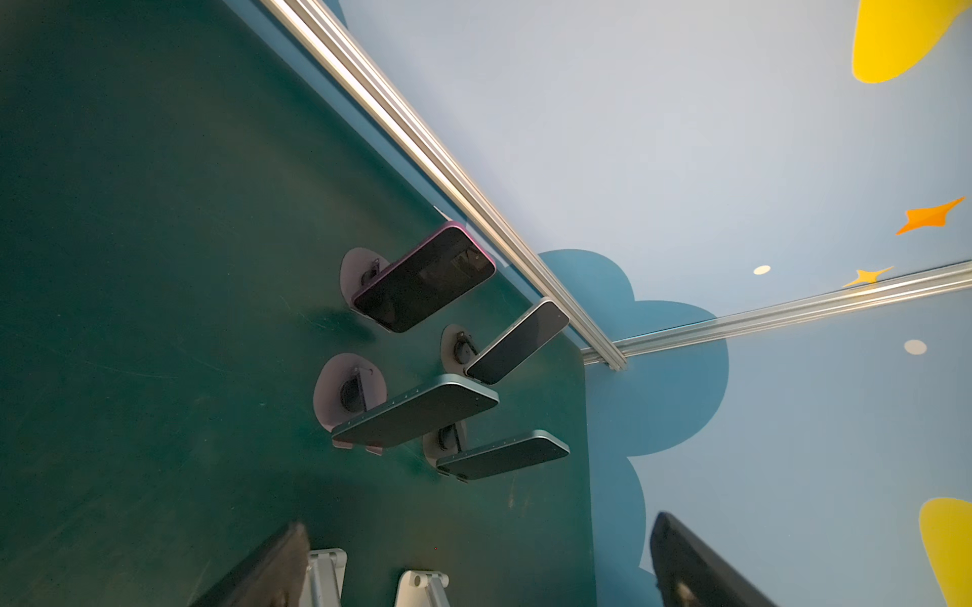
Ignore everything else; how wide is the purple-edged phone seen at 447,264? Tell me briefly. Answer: About 6.7 centimetres.
